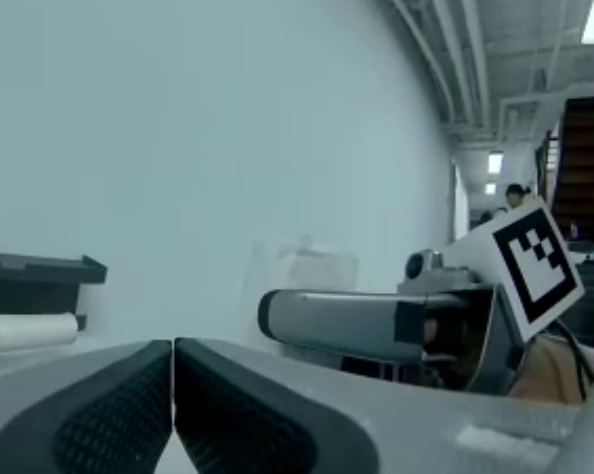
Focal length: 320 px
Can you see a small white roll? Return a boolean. True
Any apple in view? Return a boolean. False
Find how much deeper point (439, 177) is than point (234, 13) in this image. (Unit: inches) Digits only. 112.8
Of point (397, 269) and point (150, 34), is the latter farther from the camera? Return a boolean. False
